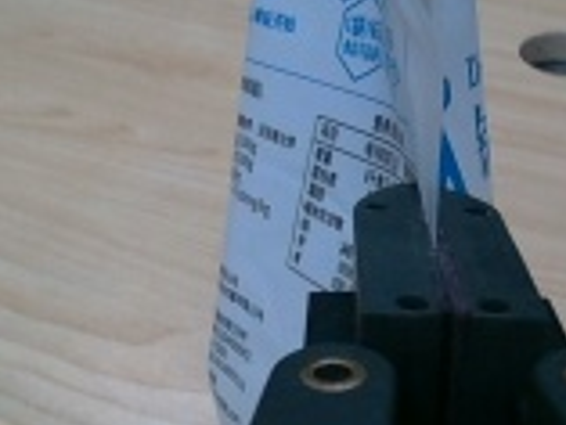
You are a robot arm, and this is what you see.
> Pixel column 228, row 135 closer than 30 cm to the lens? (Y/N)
N
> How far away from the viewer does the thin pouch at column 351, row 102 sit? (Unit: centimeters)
It's 12.0 cm away.
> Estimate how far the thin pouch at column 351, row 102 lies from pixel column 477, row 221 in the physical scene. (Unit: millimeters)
roughly 30 mm
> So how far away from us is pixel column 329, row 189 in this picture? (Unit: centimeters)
I'd say 12.7 cm.
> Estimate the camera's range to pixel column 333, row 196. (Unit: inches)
Looks like 5.0 in.
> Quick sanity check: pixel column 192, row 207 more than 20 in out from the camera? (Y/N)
N
